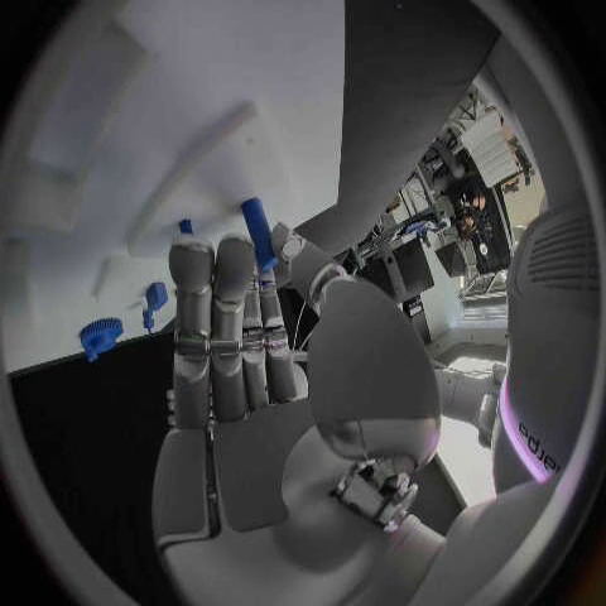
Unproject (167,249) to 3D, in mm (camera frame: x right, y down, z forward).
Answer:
(-107, -34, 111)

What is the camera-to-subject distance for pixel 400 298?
107.9 cm

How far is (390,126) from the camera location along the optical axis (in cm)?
11.0

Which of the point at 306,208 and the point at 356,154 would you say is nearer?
the point at 356,154

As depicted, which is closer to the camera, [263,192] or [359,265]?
[263,192]

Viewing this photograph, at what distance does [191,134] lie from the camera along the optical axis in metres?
0.06

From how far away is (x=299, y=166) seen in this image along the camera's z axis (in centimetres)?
11.6

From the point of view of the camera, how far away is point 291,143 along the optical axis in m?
0.09

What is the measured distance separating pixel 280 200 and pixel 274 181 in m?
0.03

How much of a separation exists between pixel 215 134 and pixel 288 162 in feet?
0.19

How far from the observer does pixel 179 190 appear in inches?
2.86

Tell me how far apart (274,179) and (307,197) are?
5.8 cm

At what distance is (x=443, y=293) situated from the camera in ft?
8.89

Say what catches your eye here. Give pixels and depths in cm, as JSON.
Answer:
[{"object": "short blue plastic cylinder", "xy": [258, 231], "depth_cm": 11.4}]

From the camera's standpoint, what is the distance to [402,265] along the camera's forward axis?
105.7 centimetres

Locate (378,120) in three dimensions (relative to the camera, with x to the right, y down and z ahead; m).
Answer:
(0.065, -0.119, 0.100)

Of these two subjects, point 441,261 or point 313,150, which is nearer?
point 313,150

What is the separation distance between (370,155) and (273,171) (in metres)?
0.11
